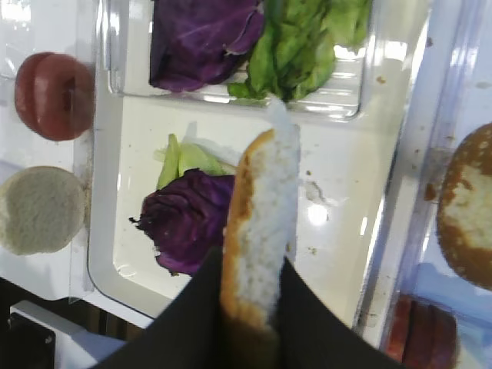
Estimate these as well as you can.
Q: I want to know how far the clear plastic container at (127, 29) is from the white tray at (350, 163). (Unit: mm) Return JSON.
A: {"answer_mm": 225}
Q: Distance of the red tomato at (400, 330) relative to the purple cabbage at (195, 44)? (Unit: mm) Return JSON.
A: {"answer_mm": 235}
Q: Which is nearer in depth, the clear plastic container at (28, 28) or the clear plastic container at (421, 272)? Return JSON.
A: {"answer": "clear plastic container at (421, 272)"}
